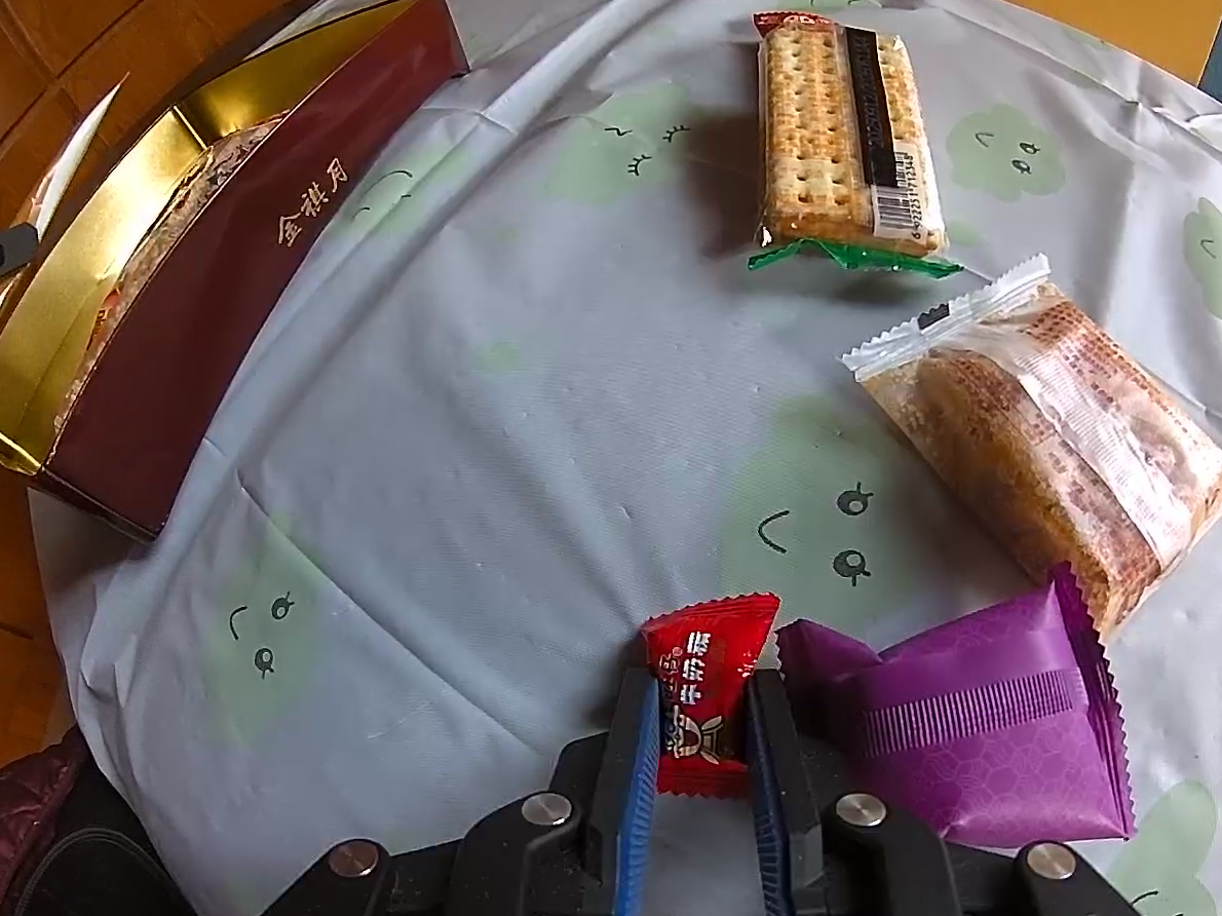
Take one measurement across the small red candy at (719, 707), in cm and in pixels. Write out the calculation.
Actual size ≈ 3.8 cm
Endpoints: (708, 602), (730, 796)
Size in the image = √((730 - 708)² + (796 - 602)²) = 195 px
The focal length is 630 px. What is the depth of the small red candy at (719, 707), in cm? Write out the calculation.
Depth = focal length × actual size / size in the image = 630 × 3.8 / 195 = 12.3 cm
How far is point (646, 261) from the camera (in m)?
0.17
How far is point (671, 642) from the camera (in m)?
0.12
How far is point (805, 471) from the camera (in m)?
0.14
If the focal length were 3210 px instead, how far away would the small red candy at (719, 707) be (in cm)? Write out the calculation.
Depth = focal length × actual size / size in the image = 3210 × 3.8 / 195 = 62.6 cm
